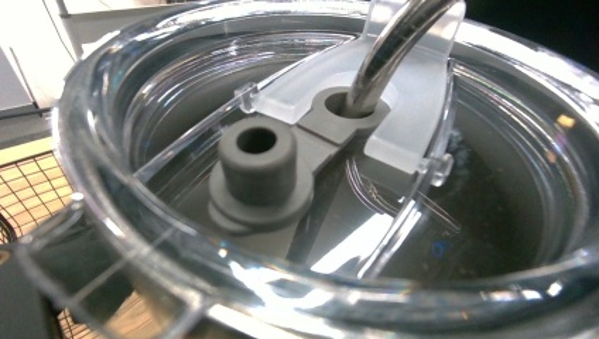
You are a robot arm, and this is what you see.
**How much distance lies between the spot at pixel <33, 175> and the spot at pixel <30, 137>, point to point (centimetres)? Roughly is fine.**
Around 124 cm

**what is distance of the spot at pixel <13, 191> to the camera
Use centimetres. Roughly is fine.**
Around 33 cm

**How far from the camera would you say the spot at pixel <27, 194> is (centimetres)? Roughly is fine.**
Around 33 cm

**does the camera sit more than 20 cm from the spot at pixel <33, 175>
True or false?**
True

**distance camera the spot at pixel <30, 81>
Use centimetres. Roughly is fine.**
Around 156 cm

